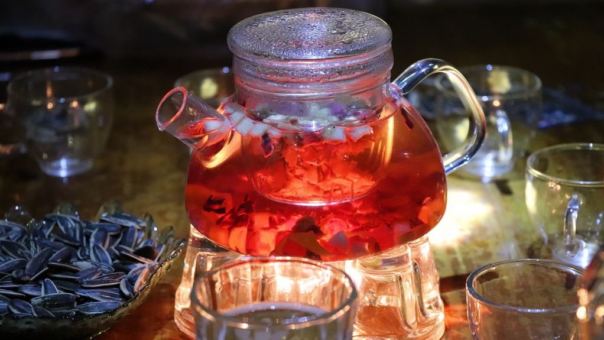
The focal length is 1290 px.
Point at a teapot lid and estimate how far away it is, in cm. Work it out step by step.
Location: (308, 35)
Edges: (227, 37), (390, 31)
Apparent size = √((390 - 227)² + (37 - 31)²) = 163 px
Real size ≈ 8.0 cm
Depth = focal length × real size / apparent size = 1290 × 8.0 / 163 = 63.3 cm
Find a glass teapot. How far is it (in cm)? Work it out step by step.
Location: (315, 141)
Edges: (161, 129), (482, 136)
Apparent size = √((482 - 161)² + (136 - 129)²) = 321 px
Real size ≈ 15.7 cm
Depth = focal length × real size / apparent size = 1290 × 15.7 / 321 = 63.1 cm
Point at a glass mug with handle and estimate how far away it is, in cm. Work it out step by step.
Location: (499, 113)
Edges: (477, 177), (504, 66)
Apparent size = √((504 - 477)² + (177 - 66)²) = 114 px
Real size ≈ 7.7 cm
Depth = focal length × real size / apparent size = 1290 × 7.7 / 114 = 87.1 cm
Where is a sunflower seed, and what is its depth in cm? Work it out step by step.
Location: (97, 307)
Edges: (74, 310), (120, 304)
Apparent size = √((120 - 74)² + (310 - 304)²) = 46 px
Real size ≈ 2.3 cm
Depth = focal length × real size / apparent size = 1290 × 2.3 / 46 = 64.5 cm
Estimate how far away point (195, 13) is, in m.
1.188
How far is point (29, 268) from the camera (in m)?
0.666
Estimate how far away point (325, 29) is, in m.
0.631
